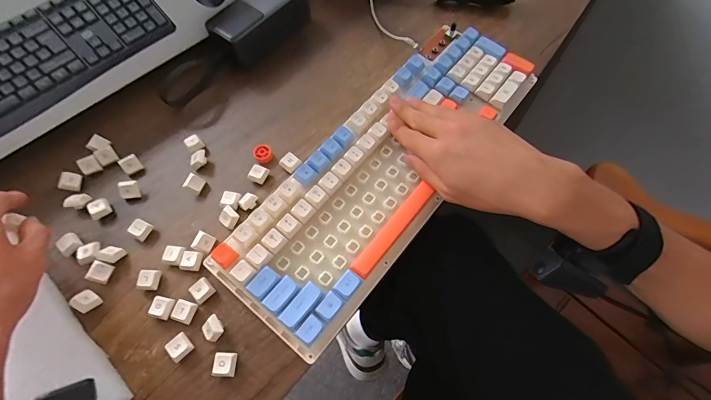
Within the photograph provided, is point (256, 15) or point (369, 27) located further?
point (369, 27)

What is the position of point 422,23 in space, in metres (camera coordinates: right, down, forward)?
(0.090, -0.238, 0.485)

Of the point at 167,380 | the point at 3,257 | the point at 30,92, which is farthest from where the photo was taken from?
the point at 30,92

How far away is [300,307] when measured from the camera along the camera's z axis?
11.73 inches

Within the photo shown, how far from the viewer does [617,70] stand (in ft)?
2.515

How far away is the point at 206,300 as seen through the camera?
326mm

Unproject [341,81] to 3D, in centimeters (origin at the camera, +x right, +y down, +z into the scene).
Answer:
(-1.8, -14.7, 44.7)

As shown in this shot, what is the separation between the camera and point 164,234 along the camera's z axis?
360mm

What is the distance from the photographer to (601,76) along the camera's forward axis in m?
0.788

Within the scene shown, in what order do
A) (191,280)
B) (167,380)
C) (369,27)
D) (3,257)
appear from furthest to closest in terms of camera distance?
(369,27)
(191,280)
(167,380)
(3,257)

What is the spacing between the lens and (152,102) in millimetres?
426

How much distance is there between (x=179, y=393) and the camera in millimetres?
297

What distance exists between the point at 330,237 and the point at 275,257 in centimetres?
5.3

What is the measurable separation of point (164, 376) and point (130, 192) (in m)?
0.186

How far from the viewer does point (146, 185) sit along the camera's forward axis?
38.7 centimetres

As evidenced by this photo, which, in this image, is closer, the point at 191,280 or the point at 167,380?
the point at 167,380

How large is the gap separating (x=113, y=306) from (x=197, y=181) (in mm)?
137

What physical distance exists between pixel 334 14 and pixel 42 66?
1.128 feet

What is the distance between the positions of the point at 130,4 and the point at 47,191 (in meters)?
0.220

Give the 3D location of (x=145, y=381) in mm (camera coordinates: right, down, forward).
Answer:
(-175, 152, 301)

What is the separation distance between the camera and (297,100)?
429 mm

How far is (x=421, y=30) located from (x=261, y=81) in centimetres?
22.3

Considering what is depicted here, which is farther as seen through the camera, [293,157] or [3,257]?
[293,157]
